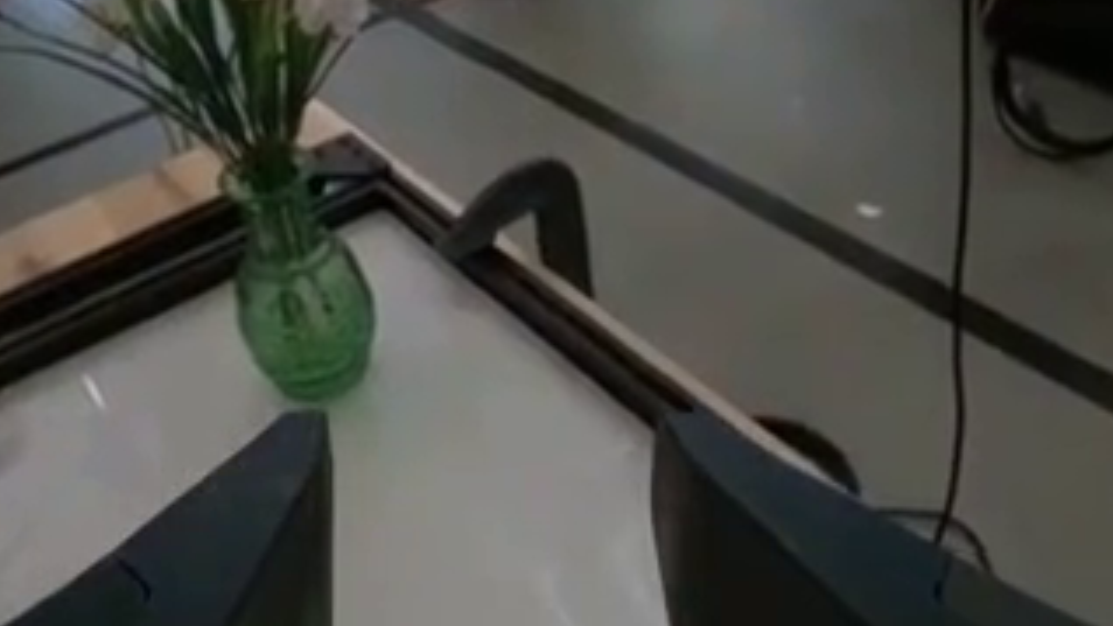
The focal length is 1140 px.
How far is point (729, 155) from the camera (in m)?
2.349
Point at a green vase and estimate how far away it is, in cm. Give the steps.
Pixel: (302, 288)
Edges: (234, 291), (367, 279)
Apparent size = sqrt((367 - 234)^2 + (291 - 279)^2) = 134 px
Physical size: about 7.0 cm
Depth = focal length * physical size / apparent size = 1140 * 7.0 / 134 = 59.6 cm
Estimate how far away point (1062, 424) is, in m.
1.641
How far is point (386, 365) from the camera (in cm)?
64.3
